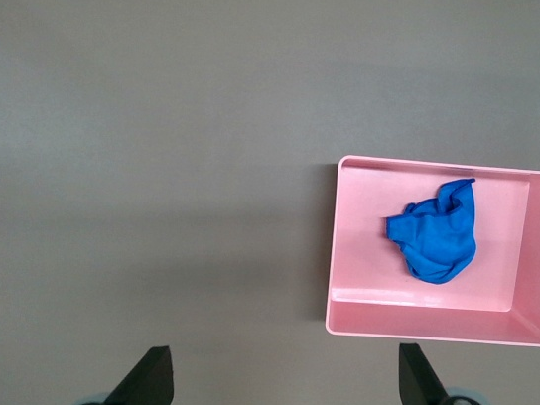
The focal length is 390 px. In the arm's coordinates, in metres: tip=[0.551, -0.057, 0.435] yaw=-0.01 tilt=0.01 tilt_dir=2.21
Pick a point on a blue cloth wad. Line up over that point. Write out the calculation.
Blue cloth wad: at (435, 232)
Going straight down, the gripper lands at: (302, 218)
Error right in the image ≈ 0.193 m
Error up in the image ≈ -0.016 m
Image right, in the arm's axes = (cos(yaw), sin(yaw)) = (cos(-0.01), sin(-0.01)) = (1.000, -0.010)
Image up, in the arm's axes = (-sin(yaw), cos(yaw)) = (0.010, 1.000)
Move = error right × image right + error up × image up = 0.193 × (1.000, -0.010) + (-0.016) × (0.010, 1.000) = (0.193, -0.018) m
New position = tip + move = (0.551, -0.057) + (0.193, -0.018) = (0.744, -0.075) m
Length of the move = √(0.193² + (-0.018)²) = 0.194 m
Lined up to begin with (within 0.02 m)? 0.194 ≥ 0.02, so no
